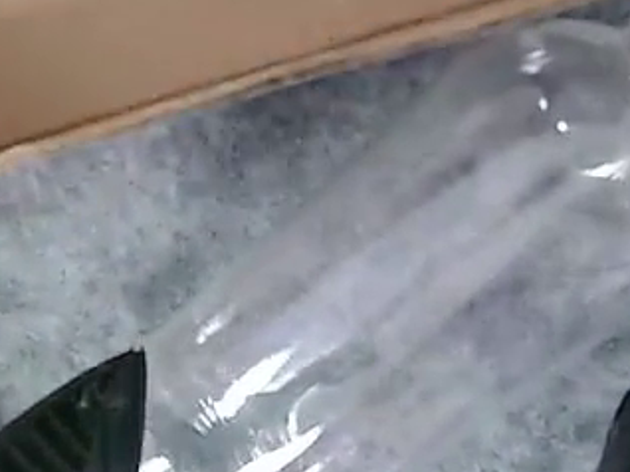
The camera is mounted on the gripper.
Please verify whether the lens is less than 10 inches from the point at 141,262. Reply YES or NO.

YES

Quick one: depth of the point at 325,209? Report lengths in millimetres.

That's 153 millimetres.

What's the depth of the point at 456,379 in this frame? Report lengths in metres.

That's 0.158 metres.

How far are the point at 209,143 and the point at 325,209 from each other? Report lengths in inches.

roughly 0.9 inches

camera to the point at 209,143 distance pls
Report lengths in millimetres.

It's 155 millimetres away.

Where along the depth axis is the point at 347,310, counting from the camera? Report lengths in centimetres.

It's about 15.7 centimetres away.

